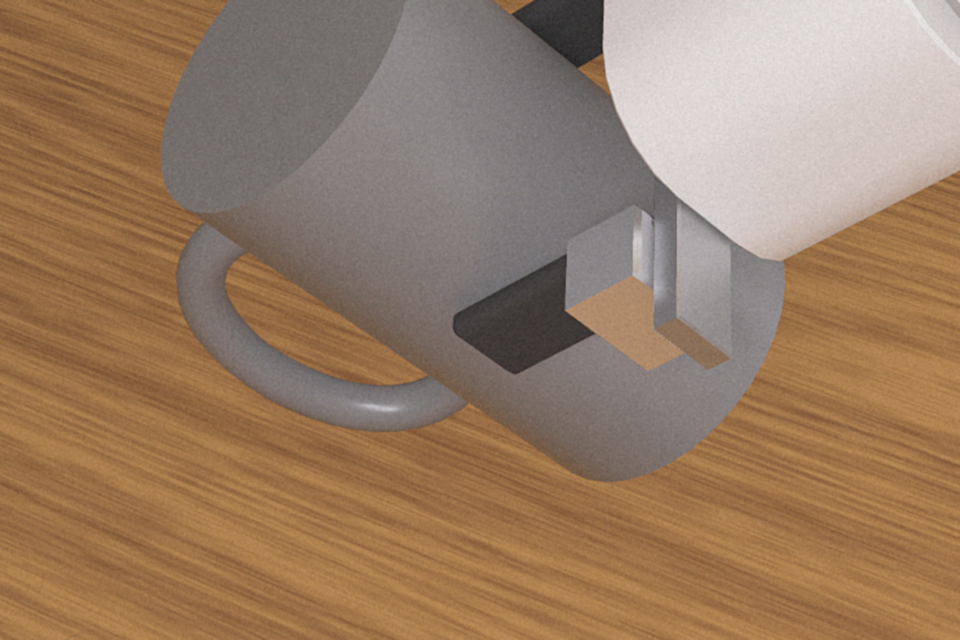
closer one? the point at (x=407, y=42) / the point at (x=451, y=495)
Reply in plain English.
That's the point at (x=407, y=42).
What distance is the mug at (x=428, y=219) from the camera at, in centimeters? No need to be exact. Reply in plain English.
Maybe 48 cm.
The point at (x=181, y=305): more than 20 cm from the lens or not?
yes
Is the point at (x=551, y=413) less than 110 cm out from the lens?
yes
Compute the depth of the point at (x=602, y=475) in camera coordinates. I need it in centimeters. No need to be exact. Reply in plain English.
Approximately 54 cm.
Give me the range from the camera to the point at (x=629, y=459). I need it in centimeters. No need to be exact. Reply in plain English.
The point at (x=629, y=459) sits about 53 cm away.
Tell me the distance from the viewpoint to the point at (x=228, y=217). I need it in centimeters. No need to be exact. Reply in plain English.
About 48 cm from the camera.
